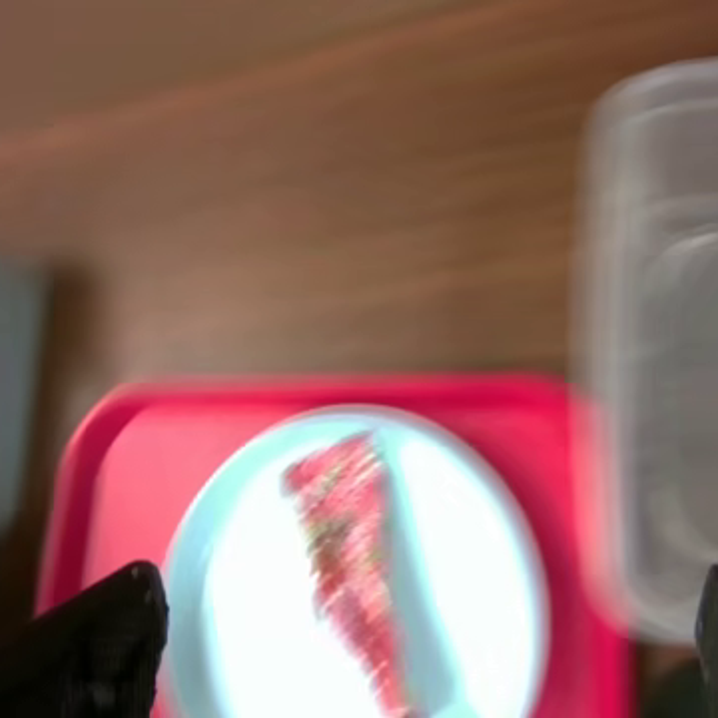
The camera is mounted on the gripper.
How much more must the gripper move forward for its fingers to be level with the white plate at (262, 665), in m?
0.148 meters.

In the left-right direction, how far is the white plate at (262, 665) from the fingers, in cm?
8.2 centimeters to the left.

